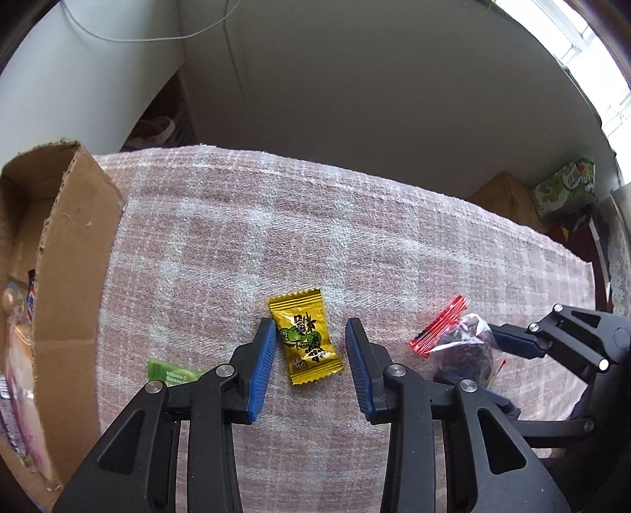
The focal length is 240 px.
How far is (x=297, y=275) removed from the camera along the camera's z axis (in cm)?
13.5

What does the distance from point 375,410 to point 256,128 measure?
0.672 metres

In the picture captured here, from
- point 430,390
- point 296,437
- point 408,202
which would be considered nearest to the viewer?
point 430,390

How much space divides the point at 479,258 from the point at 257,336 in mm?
172

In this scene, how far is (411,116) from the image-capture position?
47.6 cm

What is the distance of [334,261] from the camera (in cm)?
14.0

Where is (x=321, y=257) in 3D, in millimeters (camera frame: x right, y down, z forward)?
(6, -3, 140)

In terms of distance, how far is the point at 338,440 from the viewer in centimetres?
11.3

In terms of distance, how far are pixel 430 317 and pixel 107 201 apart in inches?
8.60

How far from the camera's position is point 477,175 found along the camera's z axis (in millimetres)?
623

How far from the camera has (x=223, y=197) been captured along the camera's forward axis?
5.51 inches

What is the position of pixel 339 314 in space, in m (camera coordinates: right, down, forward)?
(0.016, 0.029, 0.132)

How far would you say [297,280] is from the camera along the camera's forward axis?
0.134m

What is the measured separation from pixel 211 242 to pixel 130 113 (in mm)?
373

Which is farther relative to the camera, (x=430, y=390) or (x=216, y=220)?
(x=216, y=220)

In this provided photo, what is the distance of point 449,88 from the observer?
0.369m

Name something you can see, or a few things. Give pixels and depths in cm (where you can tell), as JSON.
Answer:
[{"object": "green sachet", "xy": [170, 371], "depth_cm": 10.6}, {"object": "green carton", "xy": [564, 186]}, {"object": "open cardboard box", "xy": [75, 253]}, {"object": "yellow candy wrapper", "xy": [306, 341], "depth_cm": 11.7}, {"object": "pink-and-white checked cloth", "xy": [355, 221], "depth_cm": 15.0}]

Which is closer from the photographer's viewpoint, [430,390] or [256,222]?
[430,390]
